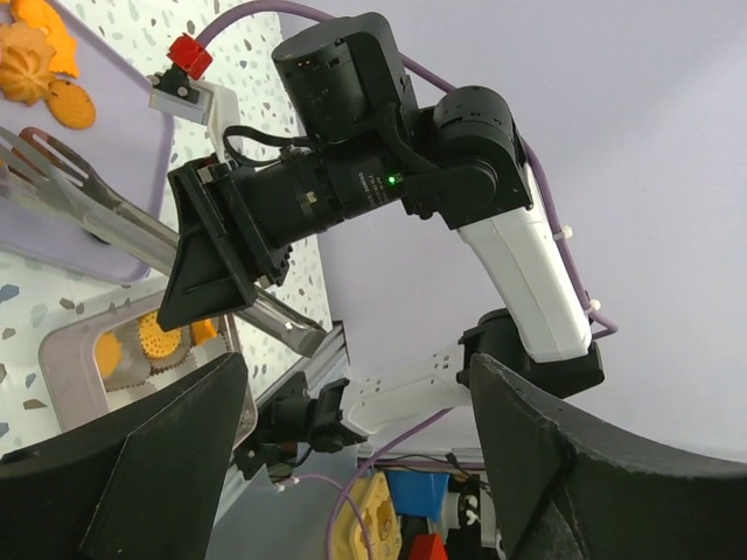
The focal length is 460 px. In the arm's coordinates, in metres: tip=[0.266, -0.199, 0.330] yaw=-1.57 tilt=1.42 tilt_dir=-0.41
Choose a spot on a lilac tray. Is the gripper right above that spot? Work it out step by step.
Lilac tray: pixel (131, 133)
Where the gripper would land: left of the picture
Gap right in the picture ~ 0.153 m
Gap up in the picture ~ 0.259 m
Picture right, in the arm's axes = (cos(yaw), sin(yaw)) = (cos(-1.57), sin(-1.57)) = (0.001, -1.000)
Picture up, in the arm's axes = (-sin(yaw), cos(yaw)) = (1.000, 0.001)
Move = gap right * picture right + gap up * picture up = 0.153 * (0.001, -1.000) + 0.259 * (1.000, 0.001) = (0.259, -0.153) m
Goal = tip + move = (0.266, -0.199) + (0.259, -0.153) = (0.525, -0.352) m
Length of the move = sqrt(0.259**2 + (-0.153)**2) = 0.301 m
Lined up (within 0.02 m)? 0.301 >= 0.02, so no
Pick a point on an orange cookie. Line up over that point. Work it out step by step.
Orange cookie: pixel (71, 105)
Where the gripper would land: left of the picture
Gap right in the picture ~ 0.086 m
Gap up in the picture ~ 0.242 m
Picture right, in the arm's axes = (cos(yaw), sin(yaw)) = (cos(-1.57), sin(-1.57)) = (0.001, -1.000)
Picture up, in the arm's axes = (-sin(yaw), cos(yaw)) = (1.000, 0.001)
Move = gap right * picture right + gap up * picture up = 0.086 * (0.001, -1.000) + 0.242 * (1.000, 0.001) = (0.242, -0.086) m
Goal = tip + move = (0.266, -0.199) + (0.242, -0.086) = (0.508, -0.285) m
Length of the move = sqrt(0.242**2 + (-0.086)**2) = 0.257 m
Already lined up (within 0.02 m)? 0.257 >= 0.02, so no
